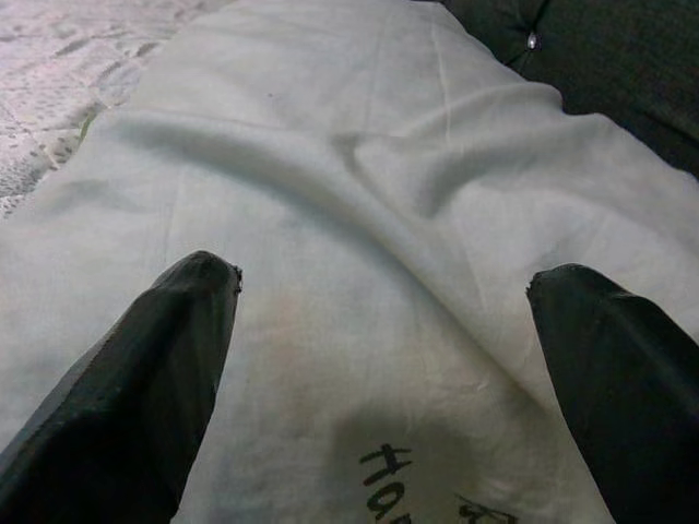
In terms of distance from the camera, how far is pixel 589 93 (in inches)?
12.75

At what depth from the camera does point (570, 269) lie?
0.094m

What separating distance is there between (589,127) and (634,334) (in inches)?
5.54

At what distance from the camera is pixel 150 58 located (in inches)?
26.14

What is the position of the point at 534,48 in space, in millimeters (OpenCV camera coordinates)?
(163, -187, 400)

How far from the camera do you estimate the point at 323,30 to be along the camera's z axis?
247 mm

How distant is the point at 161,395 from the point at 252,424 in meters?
0.079

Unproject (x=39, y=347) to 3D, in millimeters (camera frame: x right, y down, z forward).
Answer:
(-99, 28, 143)

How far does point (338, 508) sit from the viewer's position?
147mm

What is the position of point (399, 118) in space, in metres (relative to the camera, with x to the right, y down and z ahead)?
(0.018, -0.054, 0.173)

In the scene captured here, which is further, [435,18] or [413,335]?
[435,18]

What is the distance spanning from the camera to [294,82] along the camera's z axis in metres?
0.197

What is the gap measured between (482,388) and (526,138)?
0.092 metres

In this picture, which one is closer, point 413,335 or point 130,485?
point 130,485

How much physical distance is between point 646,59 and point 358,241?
0.258 metres

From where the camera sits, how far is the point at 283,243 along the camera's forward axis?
0.143 meters

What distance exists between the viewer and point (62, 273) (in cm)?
15.2

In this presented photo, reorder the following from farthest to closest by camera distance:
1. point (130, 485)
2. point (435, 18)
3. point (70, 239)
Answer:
point (435, 18), point (70, 239), point (130, 485)

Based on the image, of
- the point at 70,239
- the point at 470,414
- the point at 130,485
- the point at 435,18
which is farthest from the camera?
the point at 435,18

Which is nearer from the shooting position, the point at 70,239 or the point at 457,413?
the point at 457,413

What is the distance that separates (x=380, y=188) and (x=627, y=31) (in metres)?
0.268

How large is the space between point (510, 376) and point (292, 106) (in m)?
0.126

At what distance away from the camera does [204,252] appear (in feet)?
0.316
